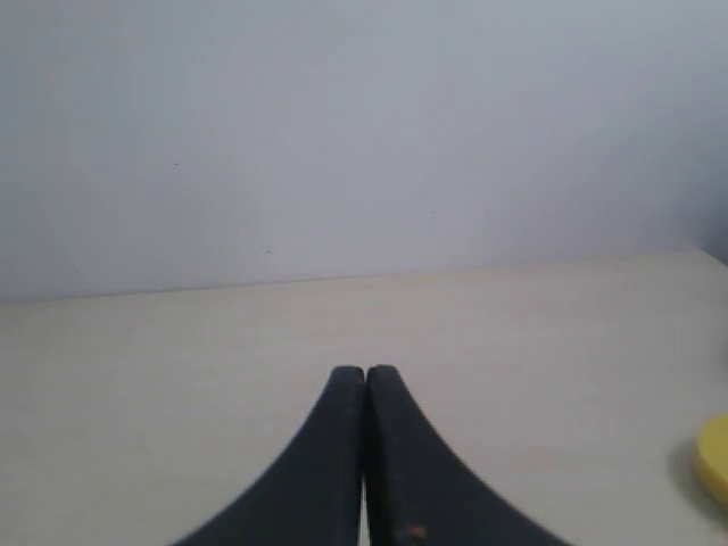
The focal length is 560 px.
**Question:** I need the actual distance from the spot at pixel (211, 377) to the spot at pixel (702, 482), not the on-screen one.
**Answer:** 40.2 centimetres

**Question:** I'd like to know how much farther the spot at pixel (702, 482) is than the spot at pixel (321, 527) from where the camera is.
**Answer:** 30.5 centimetres

**Question:** From the camera, how far is the spot at pixel (639, 515)?
**Answer:** 35.5 centimetres

**Question:** need distance the spot at pixel (639, 118) to the spot at pixel (606, 60)
**Answer:** 8.1 centimetres

**Question:** Say which is more distant from the camera: the spot at pixel (297, 399) or the spot at pixel (639, 118).
**Answer:** the spot at pixel (639, 118)

**Question:** Quick one: depth of the spot at pixel (211, 377)?
**Answer:** 53.3 centimetres

**Question:** Camera distance of the spot at pixel (606, 60)?
**Answer:** 62.0 centimetres

**Question:** What is the Euclidean distance between the spot at pixel (297, 399) and the spot at pixel (321, 527)?
**Answer:** 44.3 centimetres

